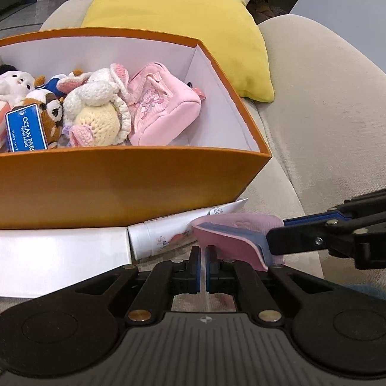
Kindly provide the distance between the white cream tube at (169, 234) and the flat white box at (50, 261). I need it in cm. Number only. 10.4
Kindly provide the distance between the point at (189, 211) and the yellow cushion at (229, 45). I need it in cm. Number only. 38.6
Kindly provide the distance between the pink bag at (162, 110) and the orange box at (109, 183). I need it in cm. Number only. 12.0
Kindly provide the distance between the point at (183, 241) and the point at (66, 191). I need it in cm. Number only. 11.0
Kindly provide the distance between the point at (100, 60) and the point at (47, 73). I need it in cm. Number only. 7.6
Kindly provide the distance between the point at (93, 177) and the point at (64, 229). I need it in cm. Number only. 7.5
